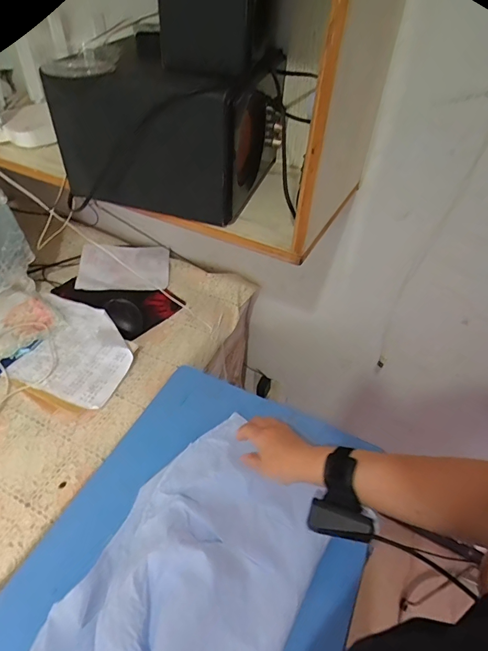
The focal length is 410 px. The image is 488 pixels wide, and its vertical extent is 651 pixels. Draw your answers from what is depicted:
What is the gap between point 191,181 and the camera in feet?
1.776

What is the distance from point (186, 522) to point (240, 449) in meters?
0.131

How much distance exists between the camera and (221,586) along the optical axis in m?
0.476

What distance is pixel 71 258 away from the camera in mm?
1038

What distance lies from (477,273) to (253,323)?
1.773 feet

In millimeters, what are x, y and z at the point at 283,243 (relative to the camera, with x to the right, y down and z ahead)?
(53, -111, 548)

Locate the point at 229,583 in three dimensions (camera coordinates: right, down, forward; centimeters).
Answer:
(-1.7, 30.5, 48.0)

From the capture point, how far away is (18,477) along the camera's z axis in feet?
2.035

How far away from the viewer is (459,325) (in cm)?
79.9

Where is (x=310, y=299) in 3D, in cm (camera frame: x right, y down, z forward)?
(15.6, -6.1, 95.6)

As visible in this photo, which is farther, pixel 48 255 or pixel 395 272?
pixel 48 255

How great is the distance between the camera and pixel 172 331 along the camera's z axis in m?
0.860

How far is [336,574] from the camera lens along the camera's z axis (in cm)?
50.3

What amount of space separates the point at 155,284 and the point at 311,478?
25.14 inches

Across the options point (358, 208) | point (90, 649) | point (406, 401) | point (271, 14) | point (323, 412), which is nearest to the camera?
point (90, 649)

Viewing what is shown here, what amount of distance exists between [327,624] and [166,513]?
0.234 m

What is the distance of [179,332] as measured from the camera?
0.859 metres

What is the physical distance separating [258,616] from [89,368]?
0.498 meters

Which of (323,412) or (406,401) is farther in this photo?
(323,412)

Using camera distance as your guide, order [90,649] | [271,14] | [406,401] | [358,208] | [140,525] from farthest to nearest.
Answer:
[406,401], [358,208], [271,14], [140,525], [90,649]

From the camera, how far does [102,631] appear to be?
445 millimetres

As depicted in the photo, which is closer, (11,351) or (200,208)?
(200,208)

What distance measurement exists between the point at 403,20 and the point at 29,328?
814 mm
